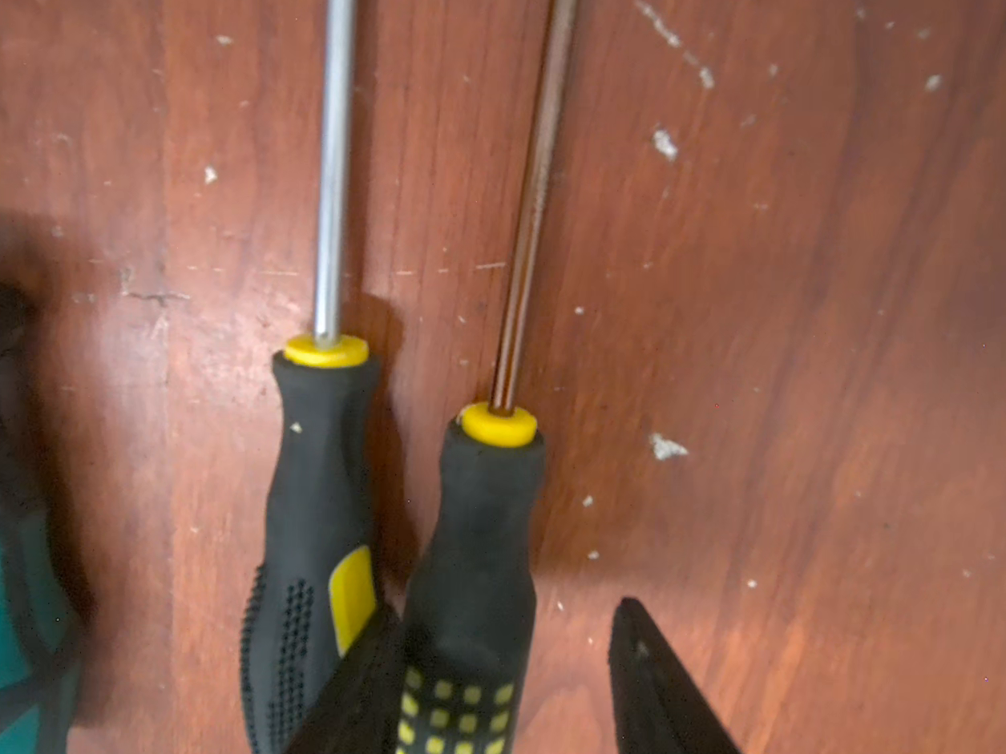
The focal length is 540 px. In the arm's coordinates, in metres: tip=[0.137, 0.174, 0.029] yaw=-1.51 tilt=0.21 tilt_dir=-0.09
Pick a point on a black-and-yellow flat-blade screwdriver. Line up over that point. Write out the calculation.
Black-and-yellow flat-blade screwdriver: at (472, 584)
Spot straight below the gripper: (521, 629)
Offset right in the image ≈ -0.008 m
Offset up in the image ≈ 0.009 m
Image right, in the arm's axes = (cos(yaw), sin(yaw)) = (cos(-1.51), sin(-1.51)) = (0.061, -0.998)
Image up, in the arm's axes = (-sin(yaw), cos(yaw)) = (0.998, 0.061)
Move = offset right · image right + offset up · image up = -0.008 · (0.061, -0.998) + 0.009 · (0.998, 0.061) = (0.008, 0.009) m
Goal = tip + move = (0.137, 0.174) + (0.008, 0.009) = (0.145, 0.183) m
Length of the move = √(0.008² + 0.009²) = 0.012 m
Lined up already (within 0.02 m)? 0.012 < 0.02, so yes
